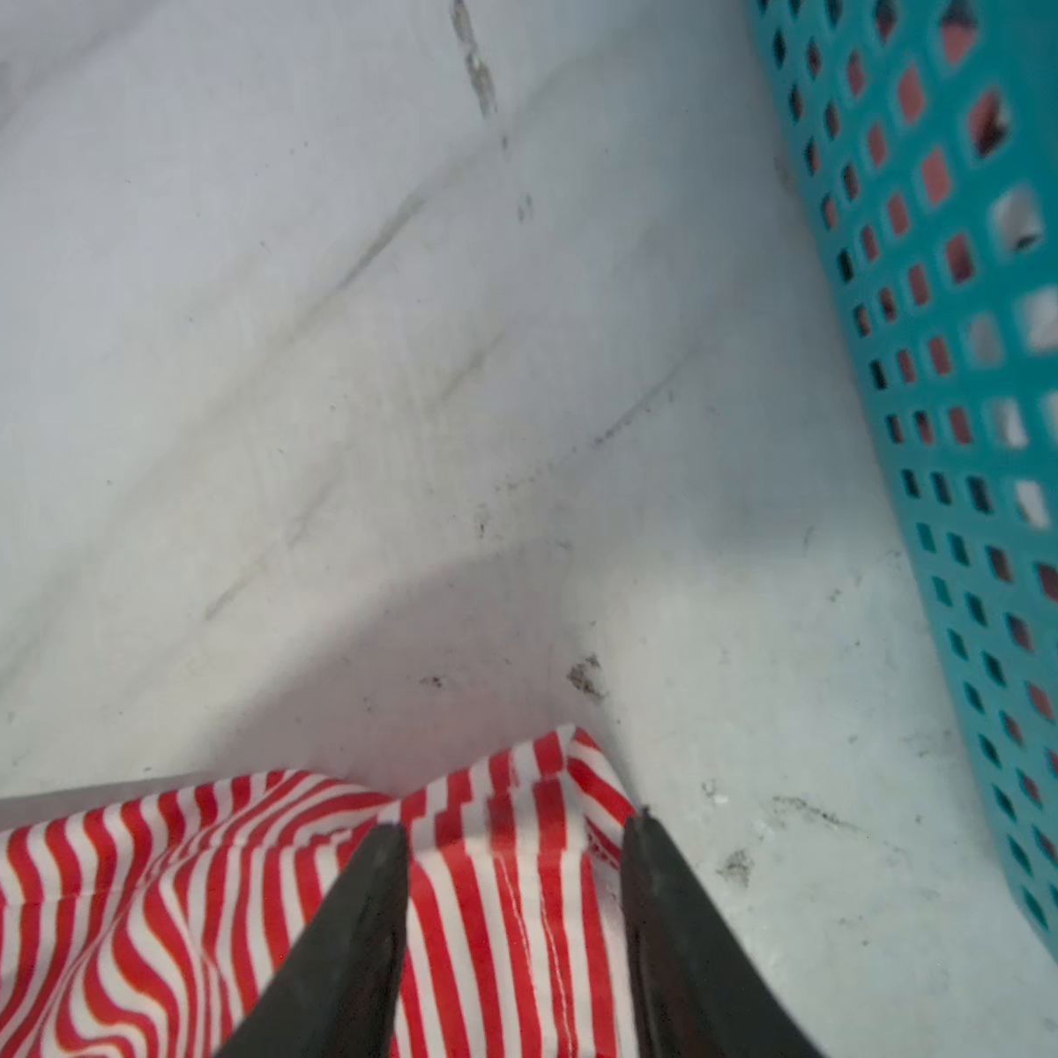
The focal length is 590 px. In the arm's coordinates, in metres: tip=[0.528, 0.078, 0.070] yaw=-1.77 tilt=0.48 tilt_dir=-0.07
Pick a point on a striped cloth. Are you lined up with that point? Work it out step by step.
Striped cloth: at (99, 931)
Spot straight below the gripper: (525, 750)
Error right in the picture ≈ -0.106 m
Error up in the picture ≈ -0.046 m
Picture right, in the arm's axes = (cos(yaw), sin(yaw)) = (cos(-1.77), sin(-1.77)) = (-0.198, -0.980)
Picture up, in the arm's axes = (-sin(yaw), cos(yaw)) = (0.980, -0.198)
Move = error right * picture right + error up * picture up = -0.106 * (-0.198, -0.980) + (-0.046) * (0.980, -0.198) = (-0.024, 0.113) m
New position = tip + move = (0.528, 0.078) + (-0.024, 0.113) = (0.504, 0.191) m
Length of the move = sqrt((-0.024)^2 + 0.113^2) = 0.116 m
Lined up (within 0.02 m)? 0.116 >= 0.02, so no
